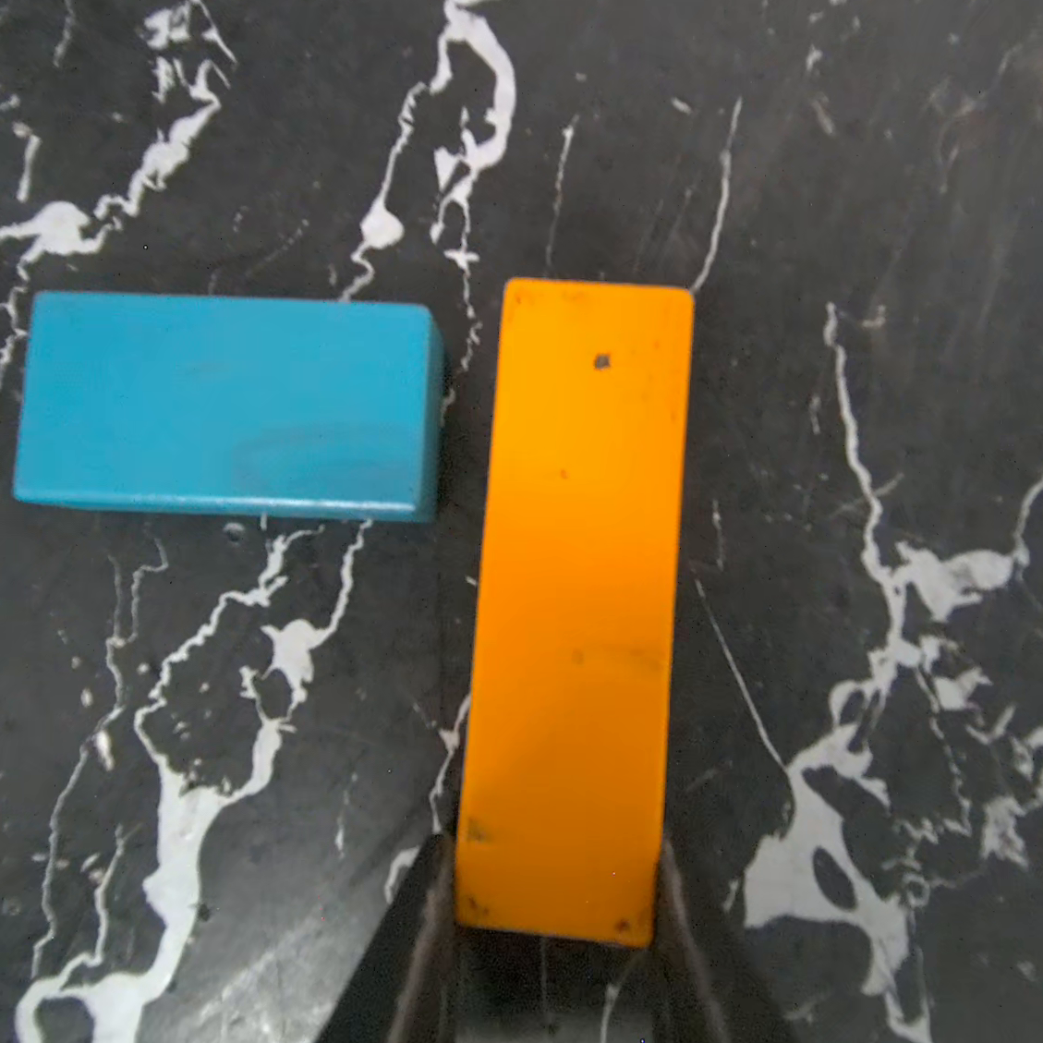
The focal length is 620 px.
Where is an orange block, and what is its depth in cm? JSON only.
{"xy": [583, 600], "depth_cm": 8.3}
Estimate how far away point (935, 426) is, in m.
0.107
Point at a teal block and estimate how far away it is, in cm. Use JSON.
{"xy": [227, 407], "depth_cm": 9.0}
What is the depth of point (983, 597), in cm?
10.4
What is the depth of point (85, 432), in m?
0.090
